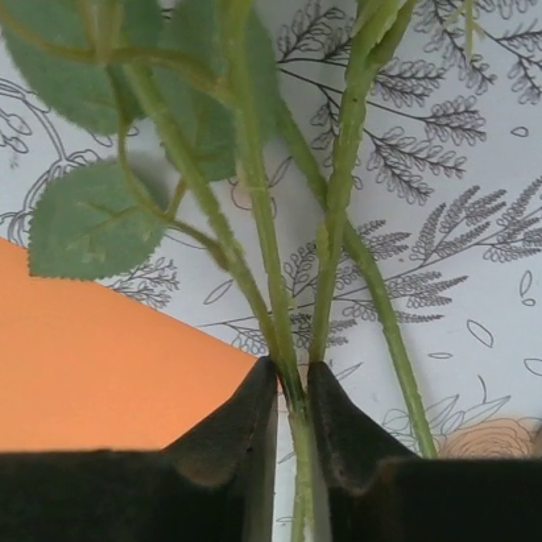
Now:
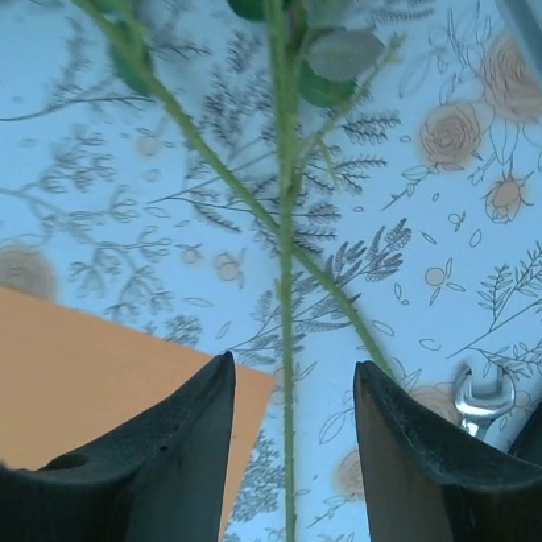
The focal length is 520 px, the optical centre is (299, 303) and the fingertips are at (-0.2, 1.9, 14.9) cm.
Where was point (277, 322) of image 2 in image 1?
[312, 296]
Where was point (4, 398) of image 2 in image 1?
out of view
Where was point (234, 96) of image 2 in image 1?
out of view
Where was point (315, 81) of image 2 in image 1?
out of view
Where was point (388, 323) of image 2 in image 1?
[489, 328]
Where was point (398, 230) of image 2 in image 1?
out of view
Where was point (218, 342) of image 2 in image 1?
[205, 309]
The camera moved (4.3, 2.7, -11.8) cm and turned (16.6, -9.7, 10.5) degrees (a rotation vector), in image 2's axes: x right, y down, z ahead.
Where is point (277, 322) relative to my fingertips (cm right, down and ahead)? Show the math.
Same point in image 1: (312, 296)
Lens distortion: small
Without the rotation = (312, 296) rotated by (-16.6, 9.7, -10.5) degrees = (417, 440)
Shift in x = 417 - 277 = 140 px
Pixels from centre = 417 - 299 = 118 px
Depth = (focal length * move right - pixels from centre * move ahead) / shift = (520 * 4.3 - 118 * (-11.8)) / 140 = (2236 - (-1392.4)) / 140 = 3628.4 / 140 = 25.9 cm
Right of the camera = (x - centre x) * depth / focal length = (277 - 299) * 25.9 / 520 = -1.1 cm
Down from the camera = (y - centre y) * depth / focal length = (322 - 303) * 25.9 / 520 = 0.9 cm
Offset = (right, down, depth) - fingertips = (-1.1, 0.9, 25.9) - (-0.2, 1.9, 14.9) = (-0.9, -1.0, 11.0) cm
Would closing now pinch that exact spot? no
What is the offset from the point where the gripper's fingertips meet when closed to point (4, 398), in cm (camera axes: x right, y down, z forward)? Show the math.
Same point in image 1: out of view, so can't triangulate
Estimated depth: about 27.3 cm
Right of the camera = (x - centre x) * depth / focal length = (4 - 299) * 27.3 / 520 = -15.5 cm
Down from the camera = (y - centre y) * depth / focal length = (398 - 303) * 27.3 / 520 = 5.0 cm
Offset = (right, down, depth) - fingertips = (-15.5, 5.0, 27.3) - (-0.2, 1.9, 14.9) = (-15.3, 3.1, 12.4) cm
Would closing now pinch that exact spot? no
